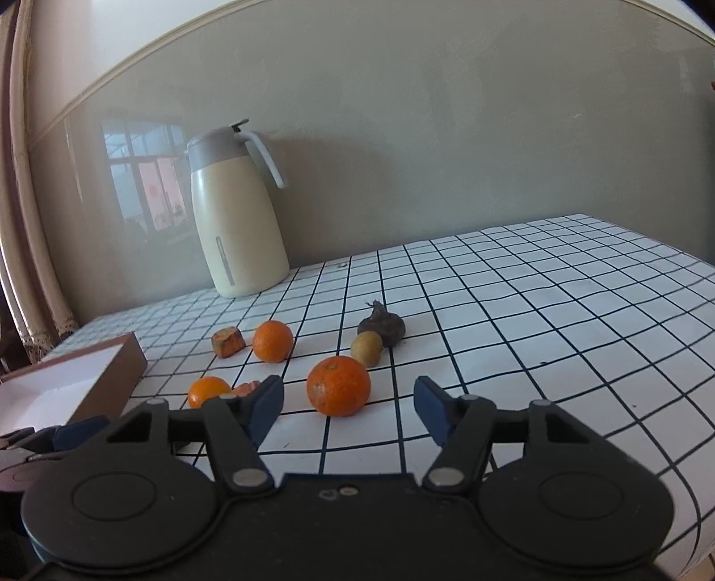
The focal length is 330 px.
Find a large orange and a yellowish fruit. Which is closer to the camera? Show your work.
Large orange: pixel (338, 384), depth ≈ 19.9 cm
Yellowish fruit: pixel (366, 350), depth ≈ 24.6 cm
Compare the depths: 19.9 < 24.6
Closer to the camera: large orange
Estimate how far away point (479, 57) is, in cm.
44.1
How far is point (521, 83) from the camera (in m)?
0.450
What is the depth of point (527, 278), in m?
0.329
